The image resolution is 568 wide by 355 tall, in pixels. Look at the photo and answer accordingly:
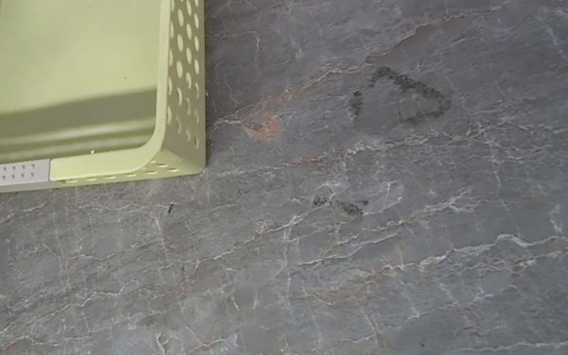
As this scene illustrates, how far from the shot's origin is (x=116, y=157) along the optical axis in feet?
0.670

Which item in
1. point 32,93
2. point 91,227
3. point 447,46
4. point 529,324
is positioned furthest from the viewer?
point 32,93

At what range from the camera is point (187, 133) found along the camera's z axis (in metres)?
0.250

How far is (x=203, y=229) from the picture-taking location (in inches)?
10.94

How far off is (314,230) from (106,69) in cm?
18.0

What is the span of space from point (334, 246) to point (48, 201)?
20.0cm

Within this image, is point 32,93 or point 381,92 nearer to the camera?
point 381,92

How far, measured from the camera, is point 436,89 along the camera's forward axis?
0.268m

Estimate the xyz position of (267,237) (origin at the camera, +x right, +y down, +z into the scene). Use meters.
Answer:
(-0.012, 0.032, 0.270)

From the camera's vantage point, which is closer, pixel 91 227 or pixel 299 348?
pixel 299 348

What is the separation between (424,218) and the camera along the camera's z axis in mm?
258

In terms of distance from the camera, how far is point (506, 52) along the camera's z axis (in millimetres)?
265

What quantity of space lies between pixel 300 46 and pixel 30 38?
219mm

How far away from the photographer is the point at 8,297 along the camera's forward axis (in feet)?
0.970

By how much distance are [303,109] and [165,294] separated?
0.135m

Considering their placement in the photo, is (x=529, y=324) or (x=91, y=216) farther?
(x=91, y=216)

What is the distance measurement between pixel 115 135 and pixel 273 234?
126 millimetres

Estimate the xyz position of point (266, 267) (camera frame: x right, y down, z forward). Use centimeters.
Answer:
(-1.3, 4.7, 26.8)

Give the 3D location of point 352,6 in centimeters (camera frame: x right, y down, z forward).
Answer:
(3.9, -9.8, 28.5)

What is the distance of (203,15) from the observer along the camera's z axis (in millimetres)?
302

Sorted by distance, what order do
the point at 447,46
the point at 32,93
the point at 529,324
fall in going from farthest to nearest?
the point at 32,93
the point at 447,46
the point at 529,324

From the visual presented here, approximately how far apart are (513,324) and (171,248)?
177 mm

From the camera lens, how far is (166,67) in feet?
0.684
